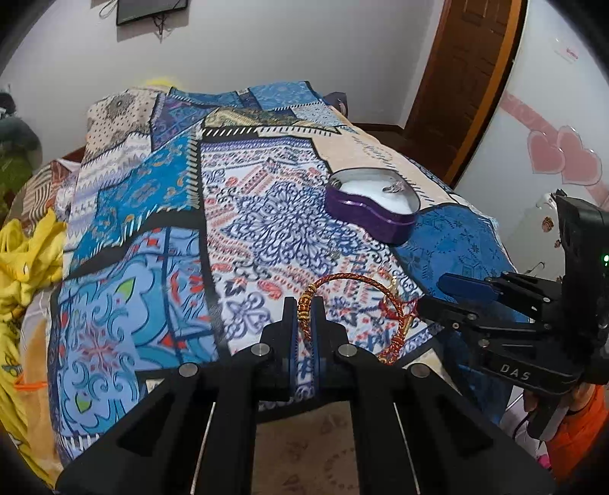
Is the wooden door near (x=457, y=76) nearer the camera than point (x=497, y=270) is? nope
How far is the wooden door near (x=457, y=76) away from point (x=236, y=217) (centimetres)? 207.0
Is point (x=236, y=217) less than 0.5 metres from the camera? yep
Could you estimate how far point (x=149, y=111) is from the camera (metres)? 0.390
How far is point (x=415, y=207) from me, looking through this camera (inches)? 8.6
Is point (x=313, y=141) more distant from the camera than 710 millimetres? nope
